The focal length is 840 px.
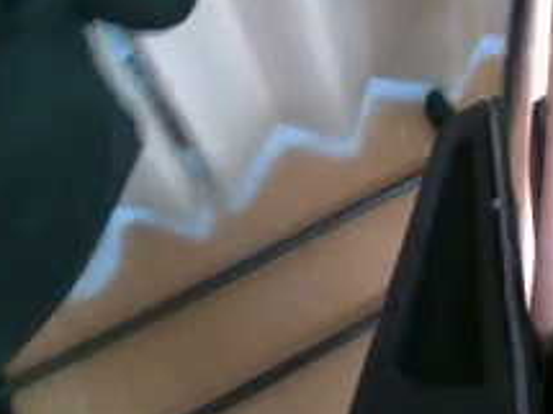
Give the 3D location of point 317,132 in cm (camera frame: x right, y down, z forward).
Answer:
(6.6, -11.4, 128.5)

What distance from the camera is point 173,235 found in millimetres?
1299

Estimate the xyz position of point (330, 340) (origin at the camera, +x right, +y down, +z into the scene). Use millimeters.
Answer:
(79, 184, 1189)

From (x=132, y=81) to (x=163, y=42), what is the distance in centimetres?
5.8

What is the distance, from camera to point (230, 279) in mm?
1248

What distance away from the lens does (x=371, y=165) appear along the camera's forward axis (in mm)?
1295

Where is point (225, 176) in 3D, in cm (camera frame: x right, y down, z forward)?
(-6.6, -4.5, 122.3)

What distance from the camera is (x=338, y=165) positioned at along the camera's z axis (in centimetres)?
130.4

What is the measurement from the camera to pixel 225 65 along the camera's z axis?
107.0 cm

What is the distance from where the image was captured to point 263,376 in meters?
1.183

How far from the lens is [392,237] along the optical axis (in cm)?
123.7

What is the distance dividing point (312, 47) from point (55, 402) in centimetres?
59.1

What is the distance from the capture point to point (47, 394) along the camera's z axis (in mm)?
1230

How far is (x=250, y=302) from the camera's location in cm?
123.3
